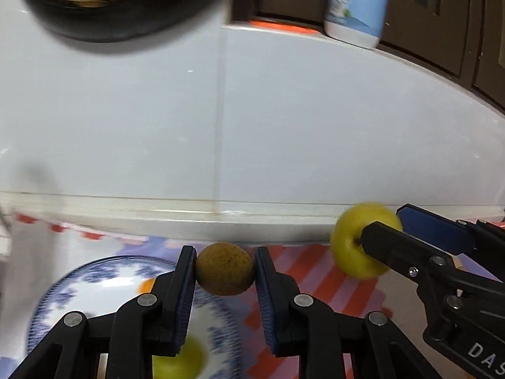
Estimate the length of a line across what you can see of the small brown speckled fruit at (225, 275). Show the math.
Physical span ≈ 2.5 cm
Edges: (225, 242), (225, 296)
Span in pixels = 296 - 242 = 54 px
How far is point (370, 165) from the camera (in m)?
0.255
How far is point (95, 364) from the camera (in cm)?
6.1
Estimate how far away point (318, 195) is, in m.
0.282
